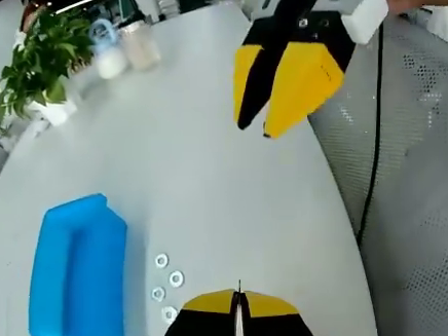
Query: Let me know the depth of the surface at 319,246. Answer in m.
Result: Close to 0.170 metres.
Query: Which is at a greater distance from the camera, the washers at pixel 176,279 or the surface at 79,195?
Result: The more distant is the surface at 79,195.
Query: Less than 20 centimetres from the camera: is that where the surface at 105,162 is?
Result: No.
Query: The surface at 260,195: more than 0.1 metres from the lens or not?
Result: Yes.
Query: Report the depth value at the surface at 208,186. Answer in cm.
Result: Depth: 24.0 centimetres.
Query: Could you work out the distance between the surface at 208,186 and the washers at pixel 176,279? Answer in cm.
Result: Around 10.4 centimetres, point to point.
